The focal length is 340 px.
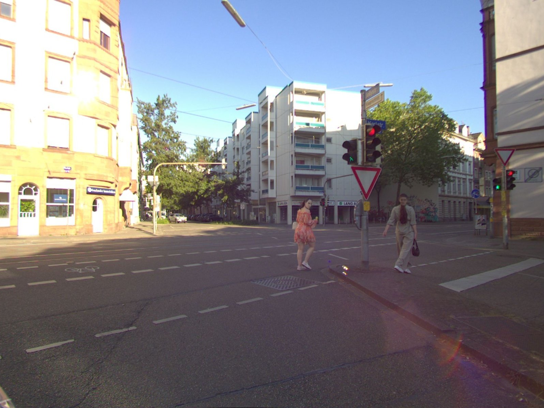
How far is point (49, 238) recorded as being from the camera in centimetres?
1865

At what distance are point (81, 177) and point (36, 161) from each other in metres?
2.57

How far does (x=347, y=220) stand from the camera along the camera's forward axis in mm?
47787

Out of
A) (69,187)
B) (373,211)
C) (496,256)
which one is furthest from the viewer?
(373,211)

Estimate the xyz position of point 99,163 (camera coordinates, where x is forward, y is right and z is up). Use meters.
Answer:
(21.52, -11.36, 2.59)

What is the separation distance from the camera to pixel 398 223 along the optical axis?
7740 mm

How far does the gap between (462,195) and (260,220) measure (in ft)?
121

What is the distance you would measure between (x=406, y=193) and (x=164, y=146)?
163 ft

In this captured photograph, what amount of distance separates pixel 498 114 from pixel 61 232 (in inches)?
1023

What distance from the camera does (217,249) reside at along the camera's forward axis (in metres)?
13.5

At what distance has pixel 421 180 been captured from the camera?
53.3 m

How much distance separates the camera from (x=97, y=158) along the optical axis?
841 inches

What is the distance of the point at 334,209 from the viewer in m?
47.7

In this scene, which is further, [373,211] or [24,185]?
[373,211]

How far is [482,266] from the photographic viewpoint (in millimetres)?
9925

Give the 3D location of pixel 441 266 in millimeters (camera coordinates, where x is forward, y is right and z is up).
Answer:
(9784, 4657, -1672)

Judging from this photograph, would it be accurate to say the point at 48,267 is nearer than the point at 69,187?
Yes

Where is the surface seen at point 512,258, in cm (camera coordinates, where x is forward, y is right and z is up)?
(1226, 817, -179)

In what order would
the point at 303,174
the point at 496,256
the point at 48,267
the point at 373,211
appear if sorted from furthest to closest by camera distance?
1. the point at 373,211
2. the point at 303,174
3. the point at 496,256
4. the point at 48,267

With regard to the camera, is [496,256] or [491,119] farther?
[491,119]

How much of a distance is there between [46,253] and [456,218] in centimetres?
6424

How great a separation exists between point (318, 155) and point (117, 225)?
2842 centimetres

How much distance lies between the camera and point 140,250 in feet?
43.8
